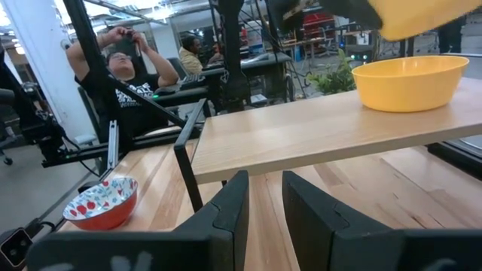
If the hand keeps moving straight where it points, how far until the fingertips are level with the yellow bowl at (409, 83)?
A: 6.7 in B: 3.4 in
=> A
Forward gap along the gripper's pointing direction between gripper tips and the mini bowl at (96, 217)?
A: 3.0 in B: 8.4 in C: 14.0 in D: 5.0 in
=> B
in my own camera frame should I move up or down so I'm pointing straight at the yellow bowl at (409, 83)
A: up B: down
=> A
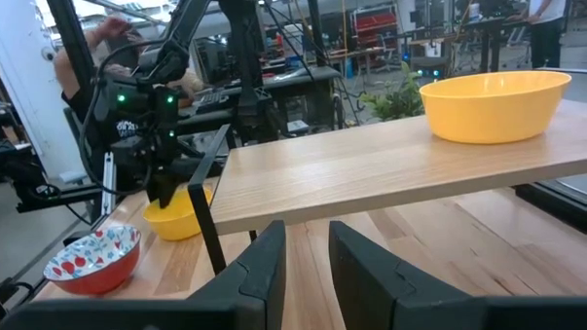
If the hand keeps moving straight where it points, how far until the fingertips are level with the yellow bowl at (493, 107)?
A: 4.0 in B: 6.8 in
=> B
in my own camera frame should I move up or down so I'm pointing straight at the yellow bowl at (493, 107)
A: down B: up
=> B
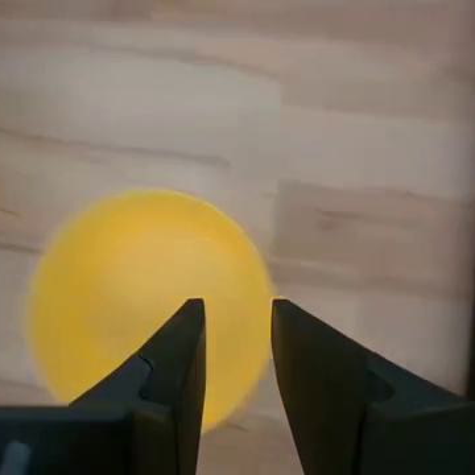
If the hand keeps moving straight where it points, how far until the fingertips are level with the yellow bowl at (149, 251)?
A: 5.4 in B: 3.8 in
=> A
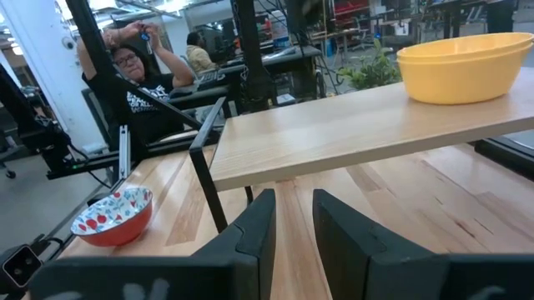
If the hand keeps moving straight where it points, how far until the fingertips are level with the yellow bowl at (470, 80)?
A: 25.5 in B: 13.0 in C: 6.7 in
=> C
